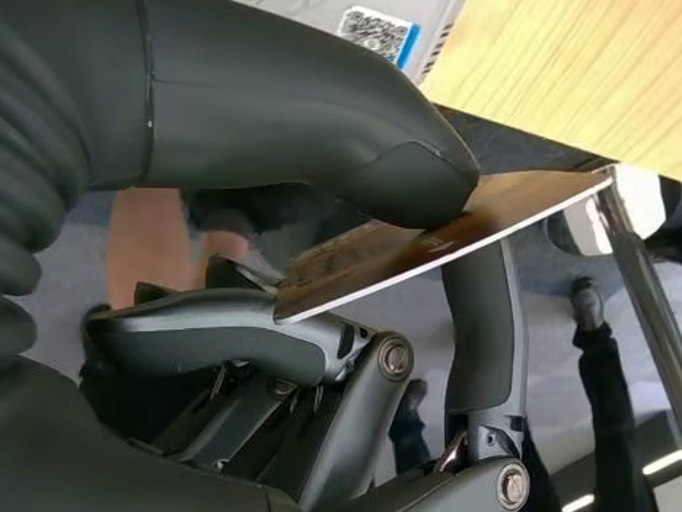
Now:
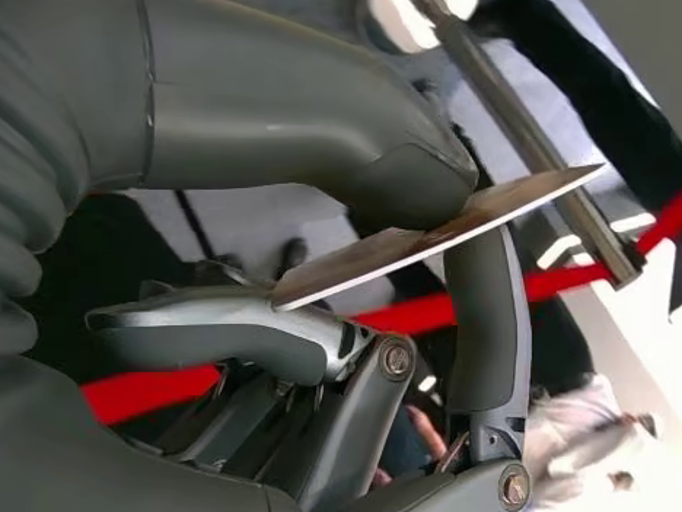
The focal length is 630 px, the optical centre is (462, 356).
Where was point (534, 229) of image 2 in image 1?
[650, 435]
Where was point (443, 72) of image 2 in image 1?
[609, 275]
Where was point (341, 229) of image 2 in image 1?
hidden
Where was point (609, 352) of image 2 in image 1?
out of view
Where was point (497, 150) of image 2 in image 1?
[639, 354]
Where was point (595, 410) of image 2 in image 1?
out of view
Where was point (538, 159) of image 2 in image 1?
out of view
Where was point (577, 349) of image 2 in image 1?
out of view
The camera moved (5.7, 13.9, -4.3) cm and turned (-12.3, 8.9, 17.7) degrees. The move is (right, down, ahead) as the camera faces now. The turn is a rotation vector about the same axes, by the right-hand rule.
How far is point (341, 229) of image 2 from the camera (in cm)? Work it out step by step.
Match in image 1: hidden, so can't triangulate
Depth ≈ 244.1 cm
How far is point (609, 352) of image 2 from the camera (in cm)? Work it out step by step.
Match in image 1: out of view, so can't triangulate
Depth ≈ 323.2 cm
